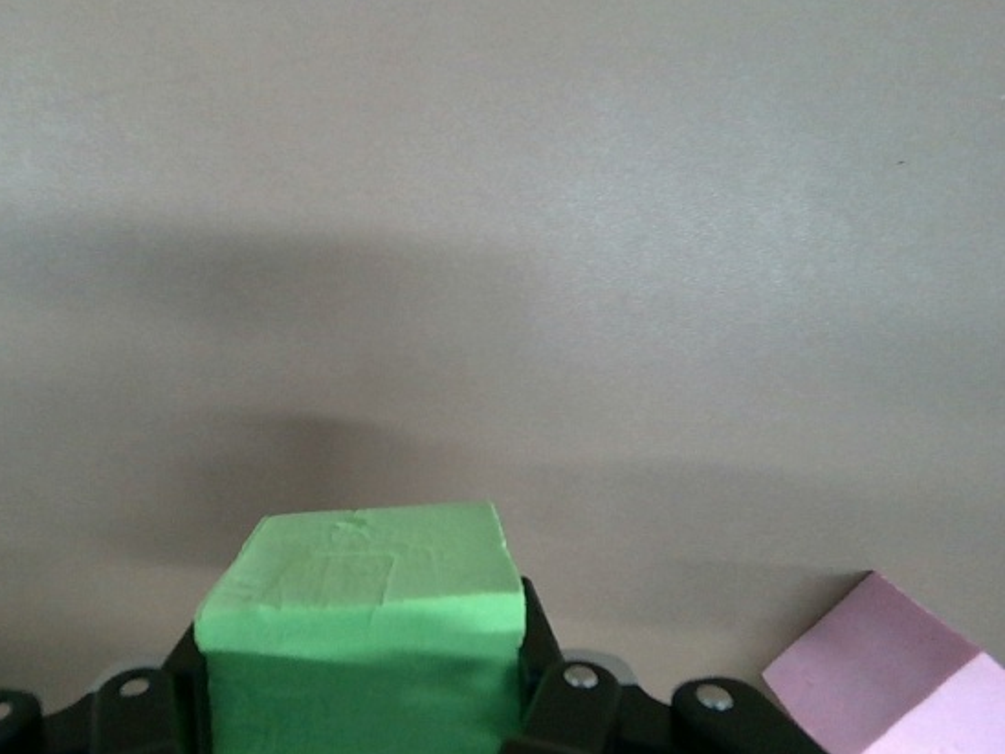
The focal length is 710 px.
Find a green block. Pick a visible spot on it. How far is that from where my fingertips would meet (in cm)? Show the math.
Where the fingertips would meet: at (375, 608), depth ≈ 16.4 cm
Green block: at (358, 635), depth ≈ 11.7 cm
Ahead = object depth - fingertip depth = 11.7 - 16.4 = -4.7 cm
Right of the fingertips ≈ 0.0 cm
Down from the fingertips ≈ -1.2 cm
Total distance = √(ahead² + right² + down²) = √((-4.7)² + 0.0² + (-1.2)²) = 4.9 cm
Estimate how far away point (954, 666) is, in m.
0.226
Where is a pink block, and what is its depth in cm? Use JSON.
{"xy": [881, 681], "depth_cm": 24.2}
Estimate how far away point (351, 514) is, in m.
0.164
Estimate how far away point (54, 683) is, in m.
0.305
